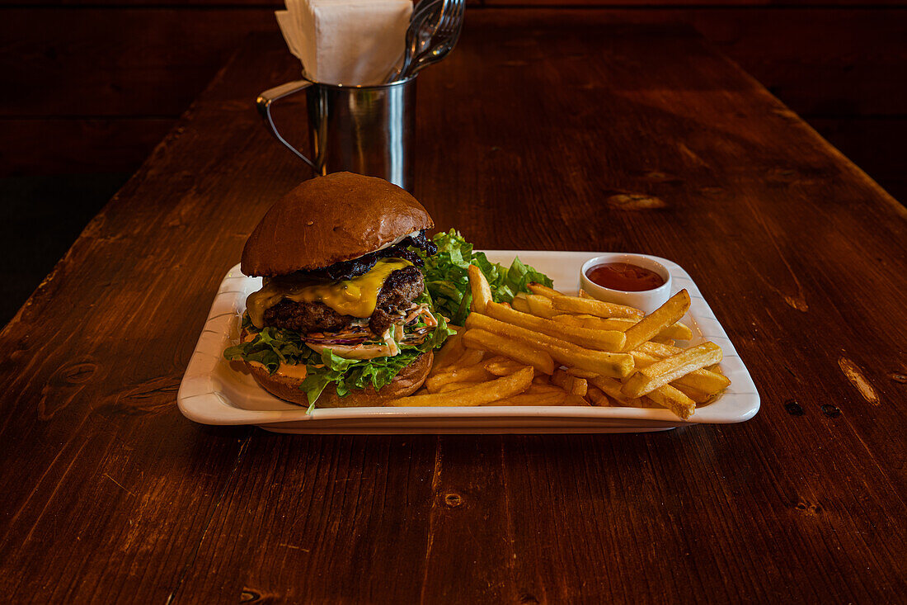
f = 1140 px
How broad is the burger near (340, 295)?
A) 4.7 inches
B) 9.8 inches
A) 4.7 inches
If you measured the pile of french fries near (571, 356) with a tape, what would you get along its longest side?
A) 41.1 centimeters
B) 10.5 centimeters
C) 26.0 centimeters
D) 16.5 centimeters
D) 16.5 centimeters
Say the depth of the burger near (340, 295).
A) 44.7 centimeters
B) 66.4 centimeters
B) 66.4 centimeters
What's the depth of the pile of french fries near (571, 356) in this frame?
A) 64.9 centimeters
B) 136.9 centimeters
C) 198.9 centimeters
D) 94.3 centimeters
A) 64.9 centimeters
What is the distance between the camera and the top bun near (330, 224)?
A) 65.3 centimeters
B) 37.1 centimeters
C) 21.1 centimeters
A) 65.3 centimeters
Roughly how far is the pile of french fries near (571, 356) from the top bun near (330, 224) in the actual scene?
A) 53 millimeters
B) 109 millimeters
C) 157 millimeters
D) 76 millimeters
C) 157 millimeters
